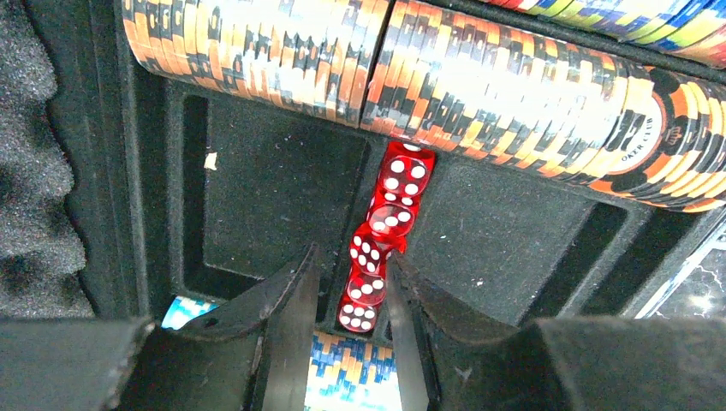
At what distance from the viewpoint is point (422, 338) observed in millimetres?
70

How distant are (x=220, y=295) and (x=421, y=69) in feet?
0.45

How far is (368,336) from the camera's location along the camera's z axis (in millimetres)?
176

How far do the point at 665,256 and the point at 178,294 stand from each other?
19.6 cm

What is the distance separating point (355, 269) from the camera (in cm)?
15.8

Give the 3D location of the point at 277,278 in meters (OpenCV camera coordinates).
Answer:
(-0.022, 0.019, 0.103)

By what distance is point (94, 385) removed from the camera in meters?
0.03

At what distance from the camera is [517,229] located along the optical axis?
0.16m

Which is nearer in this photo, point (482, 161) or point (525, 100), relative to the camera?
point (525, 100)

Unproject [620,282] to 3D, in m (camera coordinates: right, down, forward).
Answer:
(0.099, 0.028, 0.137)

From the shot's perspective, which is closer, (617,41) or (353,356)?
(617,41)

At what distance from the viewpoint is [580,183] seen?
0.11 m

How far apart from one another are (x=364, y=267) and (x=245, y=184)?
64mm

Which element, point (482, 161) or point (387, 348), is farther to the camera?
point (387, 348)

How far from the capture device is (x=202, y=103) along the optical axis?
0.14m

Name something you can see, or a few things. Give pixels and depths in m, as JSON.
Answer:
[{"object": "black hard case", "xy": [274, 171], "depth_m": 0.160}, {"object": "red translucent die", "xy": [360, 312], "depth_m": 0.168}]

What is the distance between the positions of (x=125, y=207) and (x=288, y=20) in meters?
0.10

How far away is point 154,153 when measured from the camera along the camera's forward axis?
0.427 ft
